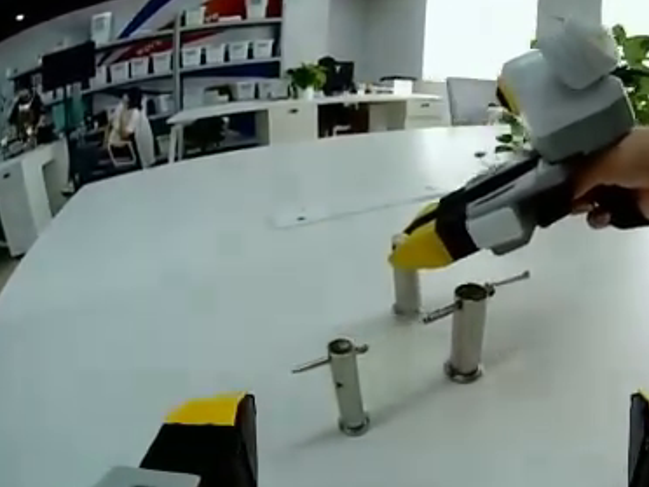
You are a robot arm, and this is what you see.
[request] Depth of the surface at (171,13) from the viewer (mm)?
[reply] 4337 mm.
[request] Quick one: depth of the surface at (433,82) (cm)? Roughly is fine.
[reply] 376 cm.
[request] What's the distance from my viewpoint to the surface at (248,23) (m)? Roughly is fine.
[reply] 4.49 m.
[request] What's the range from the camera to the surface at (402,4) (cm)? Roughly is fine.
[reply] 414 cm.
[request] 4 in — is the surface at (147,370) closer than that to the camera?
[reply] No.
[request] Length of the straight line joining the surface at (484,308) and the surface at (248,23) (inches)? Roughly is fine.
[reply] 214 in.
